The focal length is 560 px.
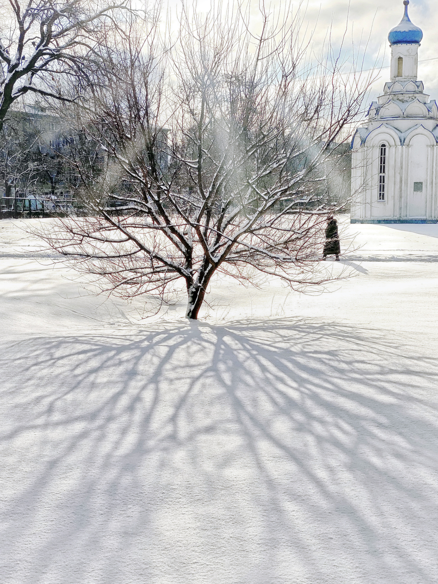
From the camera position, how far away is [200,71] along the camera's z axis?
216 inches

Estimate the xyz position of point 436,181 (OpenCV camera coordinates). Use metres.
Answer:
(12.97, -6.57, 33.53)

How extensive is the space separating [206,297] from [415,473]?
6811 millimetres

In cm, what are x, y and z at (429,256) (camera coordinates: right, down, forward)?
(541, -92, 1448)

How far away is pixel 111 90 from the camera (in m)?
5.65

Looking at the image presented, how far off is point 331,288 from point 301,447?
7188 millimetres

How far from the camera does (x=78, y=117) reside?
5.86 meters

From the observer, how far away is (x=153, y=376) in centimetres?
397

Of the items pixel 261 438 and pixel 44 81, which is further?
pixel 44 81

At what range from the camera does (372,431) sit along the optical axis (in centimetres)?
298

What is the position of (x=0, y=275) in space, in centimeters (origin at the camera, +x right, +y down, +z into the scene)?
(-395, -30, 1020)

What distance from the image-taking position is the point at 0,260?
13.1m

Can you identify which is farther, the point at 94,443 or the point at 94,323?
the point at 94,323

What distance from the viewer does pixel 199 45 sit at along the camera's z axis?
5477 millimetres

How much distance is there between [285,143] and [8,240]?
51.5 feet

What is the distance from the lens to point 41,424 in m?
3.08

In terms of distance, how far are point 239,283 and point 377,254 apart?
682 cm

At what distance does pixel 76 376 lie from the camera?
156 inches

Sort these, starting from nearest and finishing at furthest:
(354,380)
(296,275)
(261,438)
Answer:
(261,438), (354,380), (296,275)

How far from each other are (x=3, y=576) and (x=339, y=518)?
1.20m

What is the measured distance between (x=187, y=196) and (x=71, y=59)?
26.2 ft

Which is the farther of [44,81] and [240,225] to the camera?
[44,81]

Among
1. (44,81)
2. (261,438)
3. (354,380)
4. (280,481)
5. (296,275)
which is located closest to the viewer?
(280,481)
